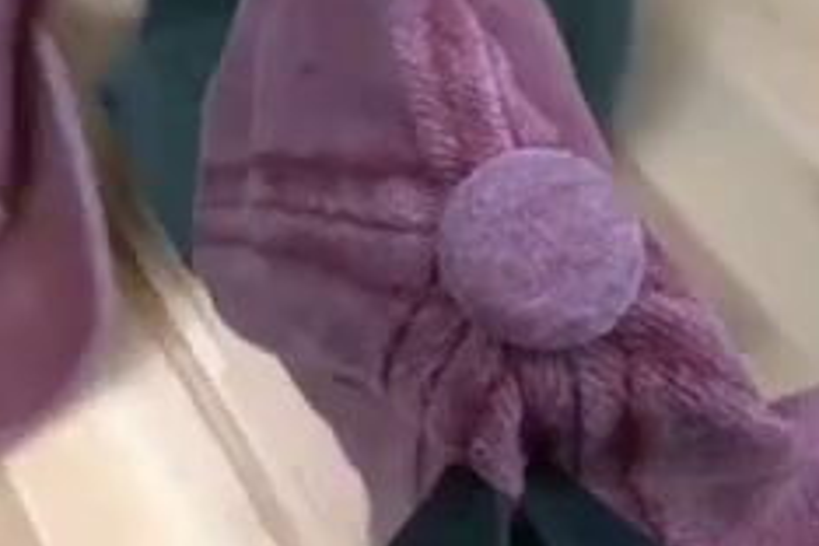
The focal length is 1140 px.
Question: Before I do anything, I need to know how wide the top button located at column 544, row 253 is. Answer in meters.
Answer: 0.022 meters

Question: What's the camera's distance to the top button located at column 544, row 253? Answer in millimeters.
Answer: 111 millimeters

